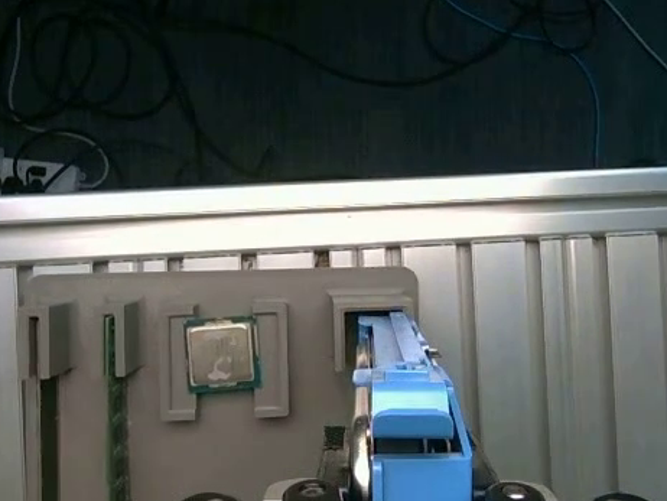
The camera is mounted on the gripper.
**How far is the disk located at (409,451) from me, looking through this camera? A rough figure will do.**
It's 13 centimetres away.

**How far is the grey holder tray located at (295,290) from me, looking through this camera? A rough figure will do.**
It's 31 centimetres away.

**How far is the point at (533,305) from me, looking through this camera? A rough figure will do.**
It's 32 centimetres away.

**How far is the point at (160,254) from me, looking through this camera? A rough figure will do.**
It's 32 centimetres away.

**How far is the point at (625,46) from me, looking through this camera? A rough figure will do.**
It's 116 centimetres away.

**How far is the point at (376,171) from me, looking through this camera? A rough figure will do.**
It's 116 centimetres away.

